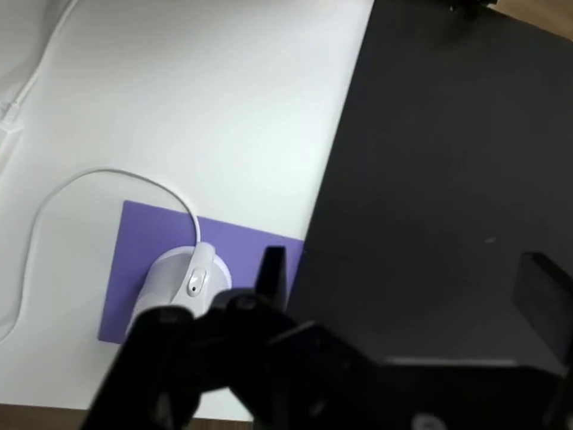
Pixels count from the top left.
Q: How far back from the lens is pixel 502,332? No need to be exact. Reply in plain English.
A: Around 83 cm.
Q: How far back from the lens is the kettle seen at 161,281? No need to be exact. Reply in plain English.
A: Around 64 cm.
Q: How far back from the lens is the small oval button seen at 196,282? No need to be exact. Reply in plain English.
A: Around 56 cm.
Q: How far back from the lens is pixel 159,153? No need to be exact. Reply in plain English.
A: Around 68 cm.
Q: How far back from the lens is pixel 191,126? No need to be exact. Reply in plain English.
A: Around 67 cm.
Q: How far back from the lens is pixel 323,211? No need to be exact. Reply in plain English.
A: Around 72 cm.
